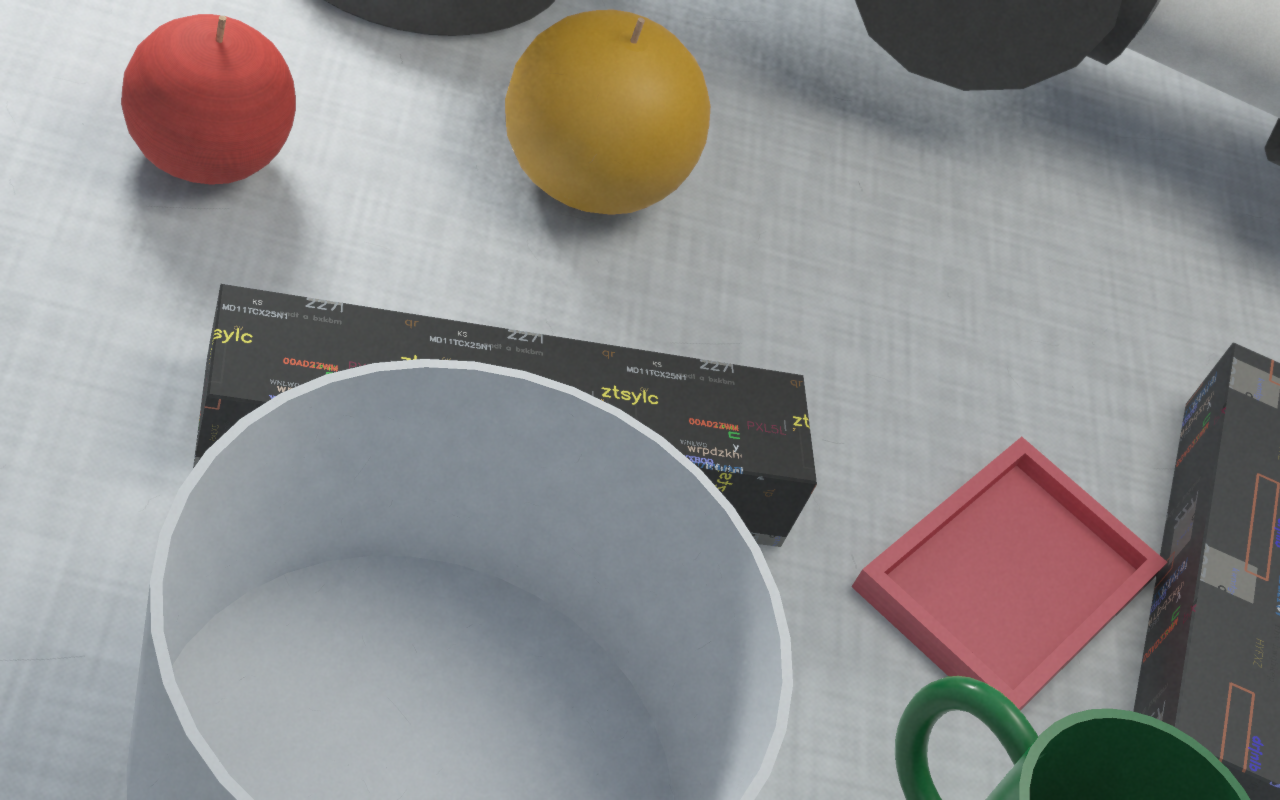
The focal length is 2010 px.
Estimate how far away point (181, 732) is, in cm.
47.9
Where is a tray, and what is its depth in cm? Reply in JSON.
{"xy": [1010, 575], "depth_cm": 70.6}
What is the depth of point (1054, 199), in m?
0.85
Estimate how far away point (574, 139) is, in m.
0.72
